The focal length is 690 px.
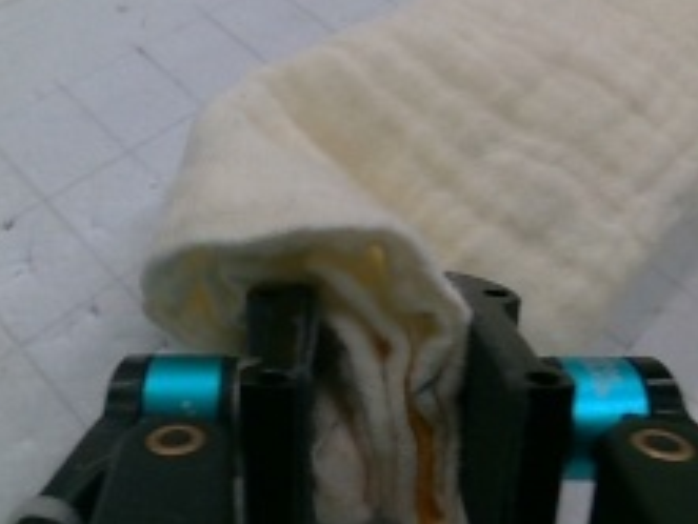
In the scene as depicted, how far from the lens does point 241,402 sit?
71 mm

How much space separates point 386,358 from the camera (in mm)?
88

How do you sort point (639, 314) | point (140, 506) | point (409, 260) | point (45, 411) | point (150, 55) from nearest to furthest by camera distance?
point (140, 506)
point (409, 260)
point (45, 411)
point (639, 314)
point (150, 55)

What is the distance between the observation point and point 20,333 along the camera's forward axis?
0.113m

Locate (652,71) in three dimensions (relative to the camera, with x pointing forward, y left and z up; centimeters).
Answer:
(12.3, -5.2, 3.3)

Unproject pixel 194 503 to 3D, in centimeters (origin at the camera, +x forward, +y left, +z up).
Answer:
(5.9, 1.4, -2.2)

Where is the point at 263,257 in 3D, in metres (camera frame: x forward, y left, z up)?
(0.088, 0.011, 0.001)

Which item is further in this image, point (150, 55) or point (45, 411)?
point (150, 55)

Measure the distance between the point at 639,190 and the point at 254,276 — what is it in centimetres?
6.3

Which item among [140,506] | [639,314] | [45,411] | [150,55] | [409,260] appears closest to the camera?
[140,506]

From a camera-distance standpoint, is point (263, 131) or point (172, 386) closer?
point (172, 386)

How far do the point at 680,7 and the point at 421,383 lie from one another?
0.096 metres

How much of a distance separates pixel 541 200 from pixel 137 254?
0.233 feet

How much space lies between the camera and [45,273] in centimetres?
12.0

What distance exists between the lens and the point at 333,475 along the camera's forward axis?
8.7 centimetres

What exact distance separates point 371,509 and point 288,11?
0.410ft

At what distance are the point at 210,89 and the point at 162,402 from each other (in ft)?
0.300

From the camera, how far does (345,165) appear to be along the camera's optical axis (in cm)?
10.8

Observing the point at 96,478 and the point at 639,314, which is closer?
the point at 96,478

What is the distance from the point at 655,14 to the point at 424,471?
99mm

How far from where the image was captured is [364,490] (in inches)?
3.46

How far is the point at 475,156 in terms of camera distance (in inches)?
4.36

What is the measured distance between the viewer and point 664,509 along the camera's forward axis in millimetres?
61
